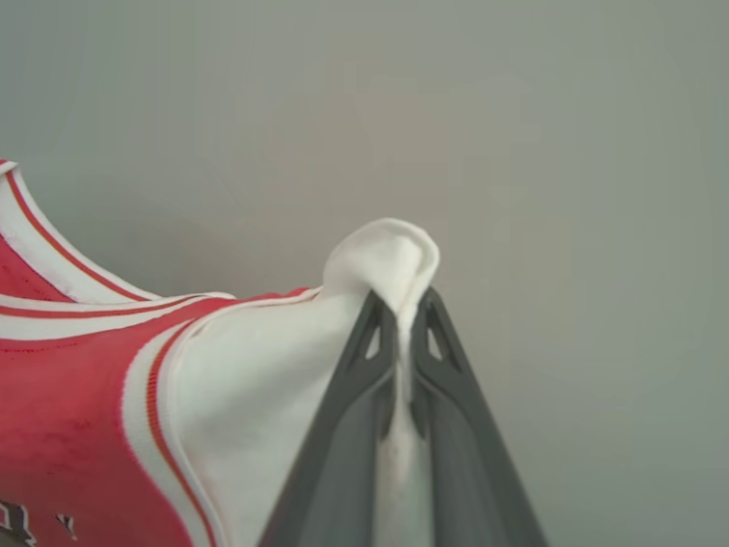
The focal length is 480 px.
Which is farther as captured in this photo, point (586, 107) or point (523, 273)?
point (523, 273)

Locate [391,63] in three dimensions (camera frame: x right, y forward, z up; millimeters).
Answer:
(16, 288, 131)

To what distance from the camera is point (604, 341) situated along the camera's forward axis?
32.5 centimetres

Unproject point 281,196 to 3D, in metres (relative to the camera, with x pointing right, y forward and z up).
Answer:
(-0.064, 0.365, 0.059)

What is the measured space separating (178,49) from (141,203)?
14.5 cm

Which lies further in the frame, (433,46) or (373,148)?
(373,148)

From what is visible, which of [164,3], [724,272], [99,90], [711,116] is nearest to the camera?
[711,116]

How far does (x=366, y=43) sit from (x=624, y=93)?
15.3 centimetres

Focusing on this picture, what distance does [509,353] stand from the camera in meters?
0.36

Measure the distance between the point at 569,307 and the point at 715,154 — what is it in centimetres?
12.7

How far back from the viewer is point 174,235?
1.404ft

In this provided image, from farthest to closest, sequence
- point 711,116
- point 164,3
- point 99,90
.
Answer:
1. point 99,90
2. point 164,3
3. point 711,116

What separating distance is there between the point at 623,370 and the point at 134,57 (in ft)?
1.40

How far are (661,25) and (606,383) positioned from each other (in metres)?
0.24

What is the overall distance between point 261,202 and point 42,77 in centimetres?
22.2

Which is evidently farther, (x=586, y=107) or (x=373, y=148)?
(x=373, y=148)

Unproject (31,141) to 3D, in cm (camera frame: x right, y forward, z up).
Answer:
(-30.9, 43.9, 12.2)

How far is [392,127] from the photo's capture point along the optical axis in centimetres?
30.7

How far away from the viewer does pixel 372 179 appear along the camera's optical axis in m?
0.33

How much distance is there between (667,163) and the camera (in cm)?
25.8

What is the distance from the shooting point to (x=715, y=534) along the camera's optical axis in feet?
1.22

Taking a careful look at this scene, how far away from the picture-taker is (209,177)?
0.38 m

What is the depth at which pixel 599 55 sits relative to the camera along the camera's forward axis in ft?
0.81
